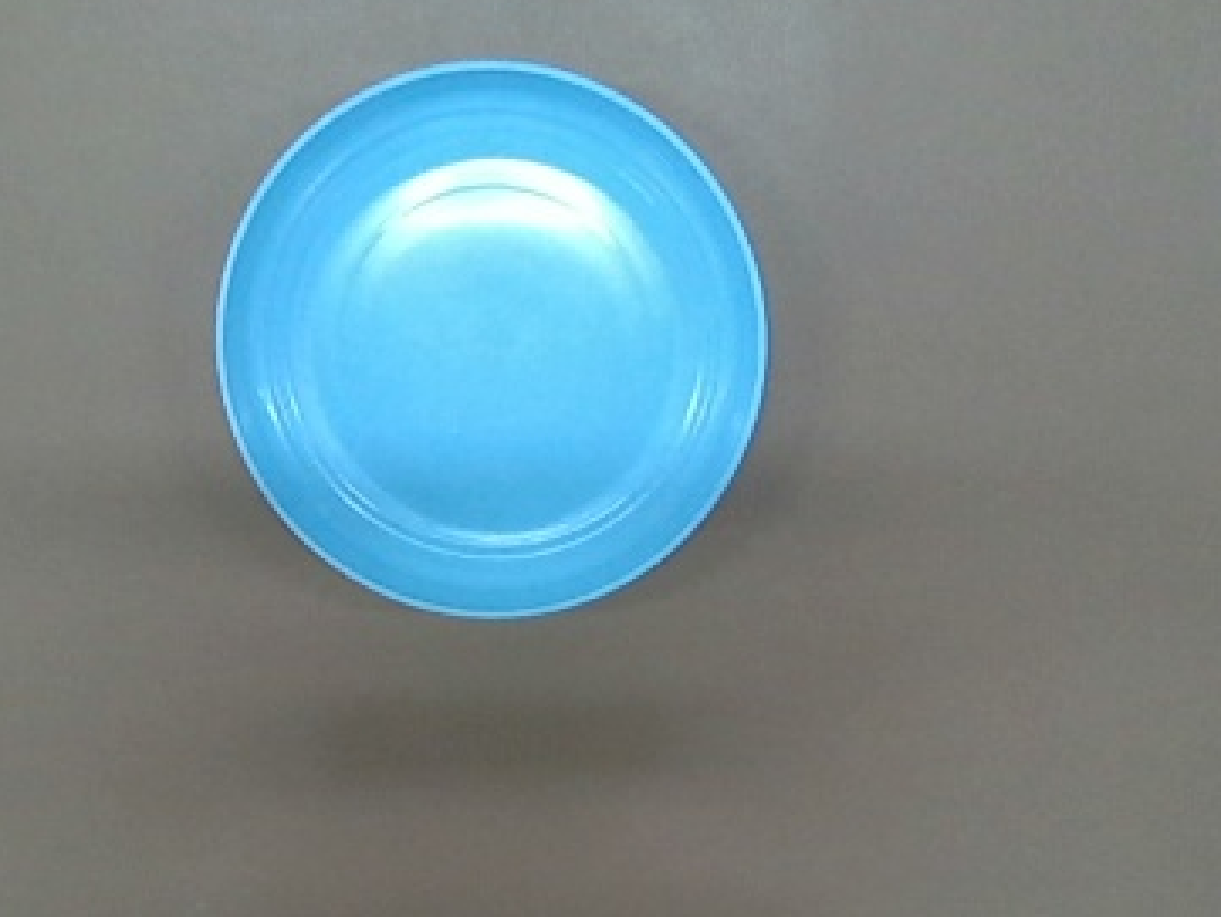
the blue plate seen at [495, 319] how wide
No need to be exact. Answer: 8 inches
